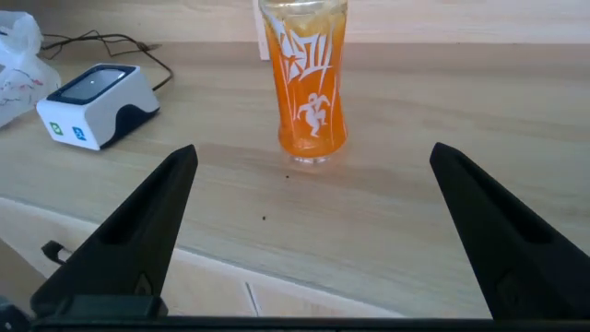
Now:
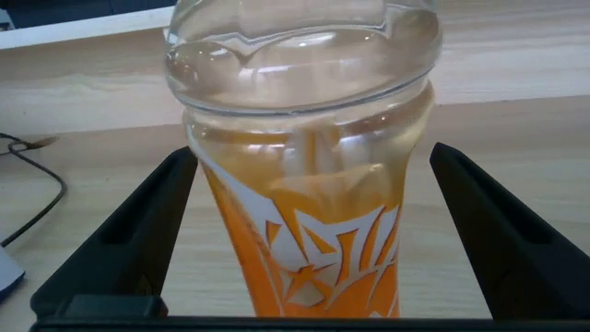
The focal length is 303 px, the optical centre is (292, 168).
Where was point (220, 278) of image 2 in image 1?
[264, 120]
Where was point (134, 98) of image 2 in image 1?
[217, 17]
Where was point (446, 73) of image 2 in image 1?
[461, 15]
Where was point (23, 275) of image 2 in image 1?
[158, 109]
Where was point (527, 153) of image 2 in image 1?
[494, 80]
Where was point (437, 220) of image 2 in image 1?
[401, 108]
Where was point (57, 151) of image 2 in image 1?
[163, 53]
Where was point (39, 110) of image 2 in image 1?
[150, 22]
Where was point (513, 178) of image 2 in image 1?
[469, 93]
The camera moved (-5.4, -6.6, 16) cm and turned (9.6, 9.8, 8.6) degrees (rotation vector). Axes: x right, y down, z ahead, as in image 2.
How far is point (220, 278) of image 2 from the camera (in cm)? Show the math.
Same point in image 1: (264, 120)
Lens distortion: small
Corrected for the turn = (264, 120) rotated by (-9.6, -9.8, -8.6) degrees = (208, 179)
Shift in y = 179 - 278 = -99 px
Pixels from centre = 179 - 168 = 11 px
Depth = (focal length * move down - pixels from centre * move ahead) / shift = (303 * (-6.6) - 11 * 16) / (-99) = (-1999.8 - 176) / (-99) = -2175.8 / (-99) = 22.0 cm
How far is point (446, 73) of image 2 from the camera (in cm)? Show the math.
Same point in image 1: (461, 15)
Lens distortion: small
Corrected for the turn = (461, 15) rotated by (-9.6, -9.8, -8.6) degrees = (372, 66)
Shift in x = 372 - 446 = -74 px
Pixels from centre = 372 - 292 = 80 px
Depth = (focal length * move right - pixels from centre * move ahead) / shift = (303 * (-5.4) - 80 * 16) / (-74) = (-1636.2 - 1280) / (-74) = -2916.2 / (-74) = 39.4 cm
